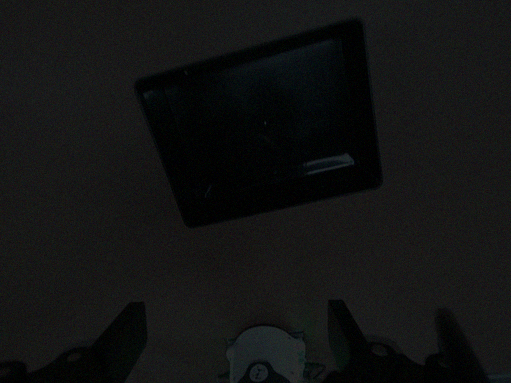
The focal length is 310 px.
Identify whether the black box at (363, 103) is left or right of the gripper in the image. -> right
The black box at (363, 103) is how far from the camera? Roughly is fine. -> 463 millimetres
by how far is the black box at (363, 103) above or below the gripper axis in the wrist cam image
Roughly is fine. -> up by 159 millimetres
